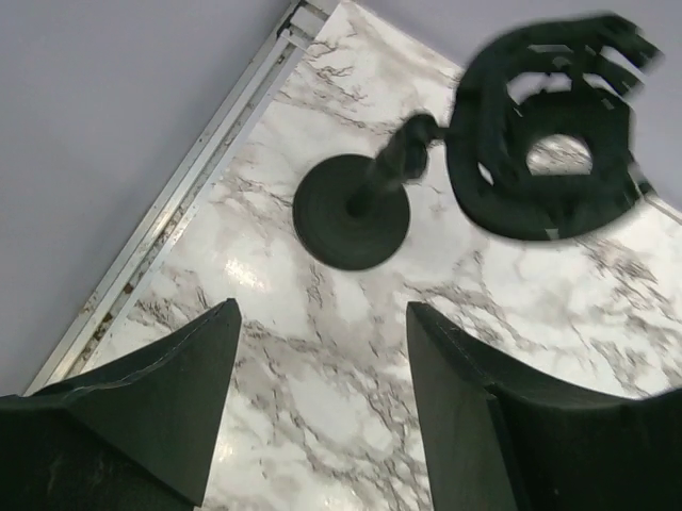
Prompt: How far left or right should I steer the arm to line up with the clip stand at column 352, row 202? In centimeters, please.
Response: Right 1.4cm.

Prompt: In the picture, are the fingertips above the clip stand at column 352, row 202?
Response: No.

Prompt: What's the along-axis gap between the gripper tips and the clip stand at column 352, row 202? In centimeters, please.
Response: 19.4cm.

